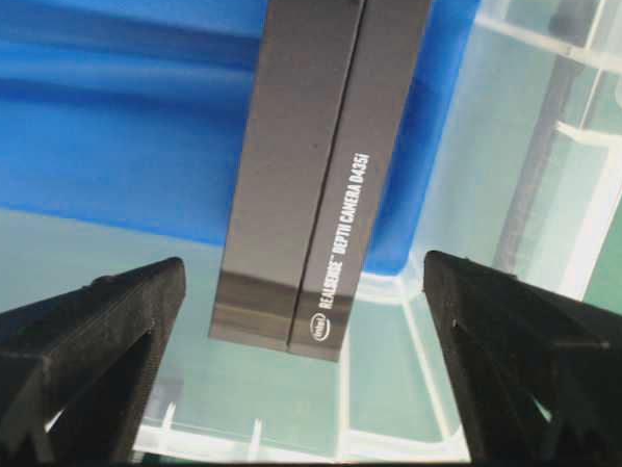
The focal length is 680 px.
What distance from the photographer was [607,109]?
187mm

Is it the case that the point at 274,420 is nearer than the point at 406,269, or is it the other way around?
the point at 274,420

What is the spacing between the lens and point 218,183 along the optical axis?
0.329 metres

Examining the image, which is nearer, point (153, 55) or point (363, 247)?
point (363, 247)

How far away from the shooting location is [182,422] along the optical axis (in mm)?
241

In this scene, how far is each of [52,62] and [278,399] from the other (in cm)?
18.7

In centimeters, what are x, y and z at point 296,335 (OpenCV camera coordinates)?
(-0.5, 3.9, 25.8)

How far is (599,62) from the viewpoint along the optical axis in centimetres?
18.6

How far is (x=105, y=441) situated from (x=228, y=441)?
126 mm

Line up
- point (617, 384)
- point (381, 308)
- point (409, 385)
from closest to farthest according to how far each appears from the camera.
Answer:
point (617, 384) < point (409, 385) < point (381, 308)

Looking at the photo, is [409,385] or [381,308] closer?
[409,385]

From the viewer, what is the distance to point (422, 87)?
1.038 feet

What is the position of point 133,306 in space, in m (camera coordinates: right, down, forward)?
(-0.033, 0.014, 0.127)

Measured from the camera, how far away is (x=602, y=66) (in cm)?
18.5

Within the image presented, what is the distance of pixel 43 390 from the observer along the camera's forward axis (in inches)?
3.65

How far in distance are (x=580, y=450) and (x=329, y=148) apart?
15.9cm

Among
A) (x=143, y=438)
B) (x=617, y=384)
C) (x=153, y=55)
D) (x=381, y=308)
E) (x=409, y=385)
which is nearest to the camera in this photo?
(x=617, y=384)

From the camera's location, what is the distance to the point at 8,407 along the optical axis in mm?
82

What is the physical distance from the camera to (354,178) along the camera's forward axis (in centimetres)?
23.7

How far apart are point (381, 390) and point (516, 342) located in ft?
0.550

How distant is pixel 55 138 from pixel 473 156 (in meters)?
0.195

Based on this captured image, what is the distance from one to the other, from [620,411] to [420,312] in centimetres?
25.8

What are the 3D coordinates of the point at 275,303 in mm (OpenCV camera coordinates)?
(-13, 26, 254)
